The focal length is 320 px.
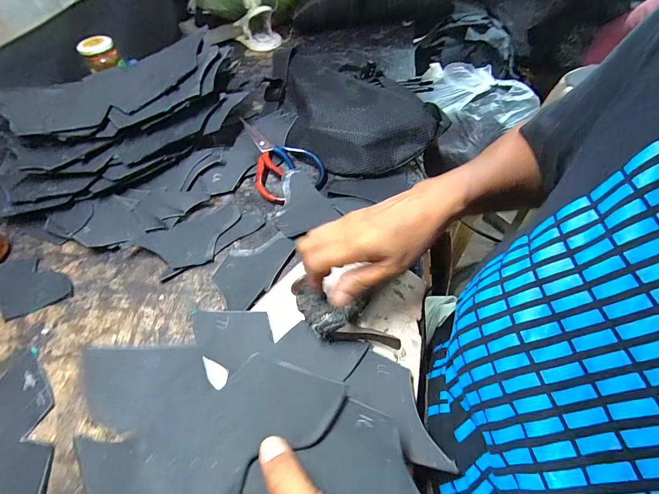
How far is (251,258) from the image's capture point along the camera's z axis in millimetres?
412

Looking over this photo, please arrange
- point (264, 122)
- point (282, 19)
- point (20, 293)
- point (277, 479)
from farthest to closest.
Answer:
point (282, 19) > point (264, 122) > point (20, 293) > point (277, 479)

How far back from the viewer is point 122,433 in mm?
200

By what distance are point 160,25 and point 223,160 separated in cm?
55.3

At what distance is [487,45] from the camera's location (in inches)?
42.42

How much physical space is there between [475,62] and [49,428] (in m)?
1.360

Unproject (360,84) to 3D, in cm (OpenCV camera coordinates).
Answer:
(4.8, -25.5, 49.9)

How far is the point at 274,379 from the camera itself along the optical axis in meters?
0.238

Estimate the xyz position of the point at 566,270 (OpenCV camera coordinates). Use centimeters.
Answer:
(13.3, 1.4, 17.9)

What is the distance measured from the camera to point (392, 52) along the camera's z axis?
2.432ft

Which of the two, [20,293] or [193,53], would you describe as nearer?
[20,293]

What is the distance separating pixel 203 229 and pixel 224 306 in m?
0.127

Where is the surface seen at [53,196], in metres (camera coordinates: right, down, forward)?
(-0.384, -0.070, 0.443)

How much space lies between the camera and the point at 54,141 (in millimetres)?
456

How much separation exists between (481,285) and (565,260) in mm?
51

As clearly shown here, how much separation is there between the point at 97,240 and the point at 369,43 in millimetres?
730

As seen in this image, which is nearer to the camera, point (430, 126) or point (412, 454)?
point (412, 454)

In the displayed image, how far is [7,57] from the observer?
0.501 metres

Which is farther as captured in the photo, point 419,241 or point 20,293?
point 20,293

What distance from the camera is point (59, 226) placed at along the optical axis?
0.446 metres

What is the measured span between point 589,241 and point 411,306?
7.21 inches

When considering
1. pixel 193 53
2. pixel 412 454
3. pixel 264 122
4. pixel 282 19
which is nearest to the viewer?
pixel 412 454

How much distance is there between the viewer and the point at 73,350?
35.7cm
